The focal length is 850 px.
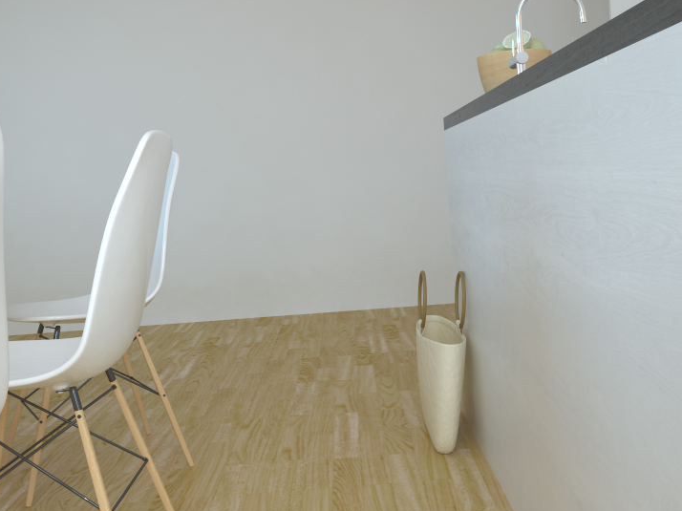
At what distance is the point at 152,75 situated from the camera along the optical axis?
486 cm

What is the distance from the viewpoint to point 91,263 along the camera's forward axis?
4.96 meters

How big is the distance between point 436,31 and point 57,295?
2684 mm

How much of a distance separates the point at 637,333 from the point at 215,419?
2.08 m

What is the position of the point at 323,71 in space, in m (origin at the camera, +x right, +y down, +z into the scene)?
(-0.10, -1.06, 4.86)

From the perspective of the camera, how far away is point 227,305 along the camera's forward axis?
498 cm

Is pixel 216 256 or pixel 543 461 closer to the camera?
pixel 543 461

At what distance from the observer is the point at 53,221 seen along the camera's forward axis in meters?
4.94

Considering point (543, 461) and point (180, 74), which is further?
point (180, 74)

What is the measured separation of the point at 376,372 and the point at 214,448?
986mm

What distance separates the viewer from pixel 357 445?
8.17 feet

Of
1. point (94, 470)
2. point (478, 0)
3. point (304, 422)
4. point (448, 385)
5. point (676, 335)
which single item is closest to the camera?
point (676, 335)

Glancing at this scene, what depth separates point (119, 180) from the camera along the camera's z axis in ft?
16.1

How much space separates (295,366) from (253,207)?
5.09ft

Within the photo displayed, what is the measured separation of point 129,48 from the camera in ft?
15.9

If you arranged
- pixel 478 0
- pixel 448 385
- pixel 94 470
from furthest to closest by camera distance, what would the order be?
pixel 478 0 > pixel 448 385 > pixel 94 470

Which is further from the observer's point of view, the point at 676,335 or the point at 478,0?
the point at 478,0

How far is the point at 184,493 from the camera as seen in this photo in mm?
2209

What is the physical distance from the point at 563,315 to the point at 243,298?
12.3 ft

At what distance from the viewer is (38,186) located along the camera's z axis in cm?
492

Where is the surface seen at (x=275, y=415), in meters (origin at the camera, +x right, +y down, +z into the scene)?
(-0.22, 0.54, 2.87)

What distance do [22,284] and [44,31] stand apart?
146cm

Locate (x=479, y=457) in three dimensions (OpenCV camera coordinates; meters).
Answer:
(0.38, 0.55, 2.31)
